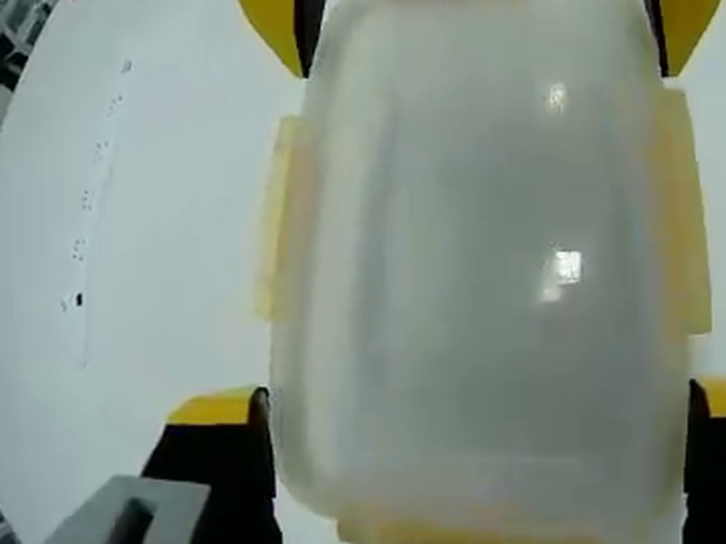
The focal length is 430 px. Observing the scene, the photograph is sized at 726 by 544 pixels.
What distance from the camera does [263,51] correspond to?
24.1cm

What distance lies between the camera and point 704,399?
0.072 m

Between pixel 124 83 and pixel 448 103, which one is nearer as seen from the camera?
pixel 448 103

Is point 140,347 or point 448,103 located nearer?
point 448,103

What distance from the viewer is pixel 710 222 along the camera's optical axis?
0.414 ft

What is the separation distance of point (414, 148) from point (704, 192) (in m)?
0.120

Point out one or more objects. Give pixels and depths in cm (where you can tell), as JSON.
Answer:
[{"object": "near-edge latch", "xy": [460, 542]}, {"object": "white table", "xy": [128, 234], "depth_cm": 27.4}]

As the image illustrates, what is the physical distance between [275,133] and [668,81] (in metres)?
0.201

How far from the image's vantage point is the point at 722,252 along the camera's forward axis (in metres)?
0.123

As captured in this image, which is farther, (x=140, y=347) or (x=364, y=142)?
(x=140, y=347)

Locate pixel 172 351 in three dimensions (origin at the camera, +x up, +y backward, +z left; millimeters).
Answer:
(-51, -237, 117)

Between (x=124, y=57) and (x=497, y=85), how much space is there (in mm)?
380

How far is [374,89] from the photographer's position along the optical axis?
0.159 m

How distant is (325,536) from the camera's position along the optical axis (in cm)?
18.3

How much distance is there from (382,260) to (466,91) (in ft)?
0.225

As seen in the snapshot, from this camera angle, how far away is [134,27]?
1.131 ft

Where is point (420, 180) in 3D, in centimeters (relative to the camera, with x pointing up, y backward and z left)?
(3.2, -14.8, -2.0)

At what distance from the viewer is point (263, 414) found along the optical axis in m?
0.102
